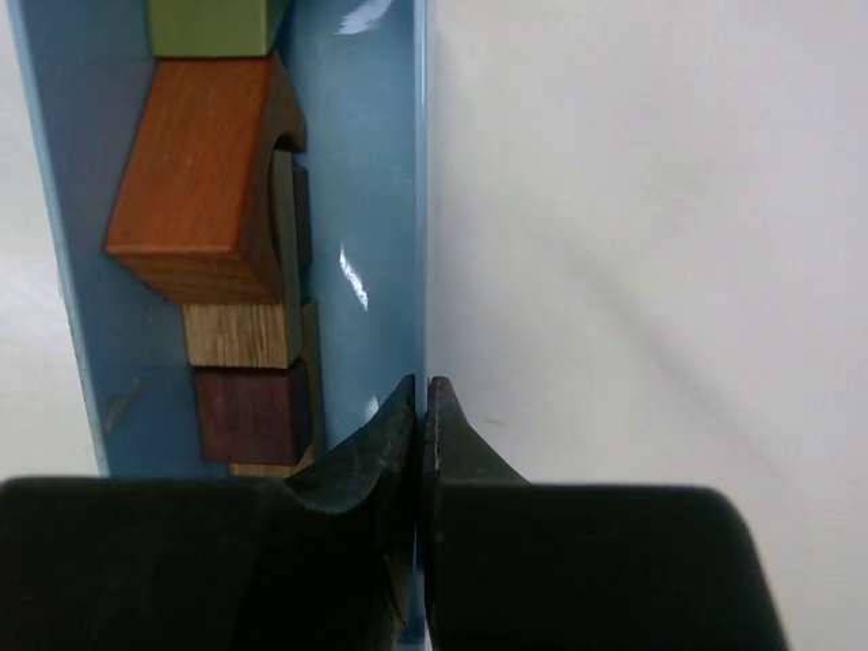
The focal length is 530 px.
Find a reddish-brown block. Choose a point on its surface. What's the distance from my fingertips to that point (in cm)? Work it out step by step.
Where the fingertips would meet: pixel (425, 390), depth ≈ 14.9 cm
Reddish-brown block: pixel (254, 412), depth ≈ 15.7 cm
Ahead = object depth - fingertip depth = 15.7 - 14.9 = 0.8 cm
Right of the fingertips ≈ -5.1 cm
Down from the fingertips ≈ 0.8 cm
Straight-line distance = sqrt(ahead^2 + right^2 + down^2) = sqrt(0.8^2 + (-5.1)^2 + 0.8^2) = 5.2 cm
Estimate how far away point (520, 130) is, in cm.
19.3
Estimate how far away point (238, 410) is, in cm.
15.7
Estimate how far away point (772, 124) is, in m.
0.219
